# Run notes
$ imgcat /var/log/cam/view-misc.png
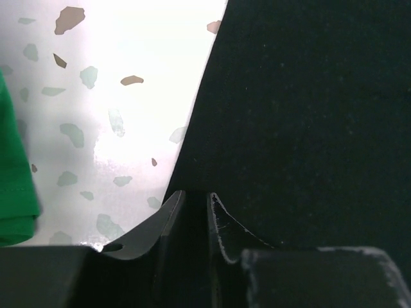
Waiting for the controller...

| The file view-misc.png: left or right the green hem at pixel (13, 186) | Left. |
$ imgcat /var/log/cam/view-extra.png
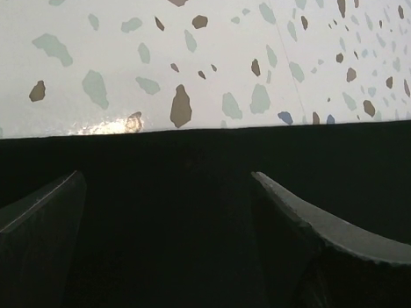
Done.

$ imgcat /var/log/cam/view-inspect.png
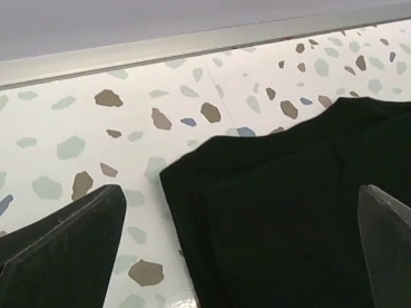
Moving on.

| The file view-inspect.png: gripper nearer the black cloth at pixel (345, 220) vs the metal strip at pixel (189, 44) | The black cloth. |
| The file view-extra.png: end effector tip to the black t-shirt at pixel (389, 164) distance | 258 mm. |
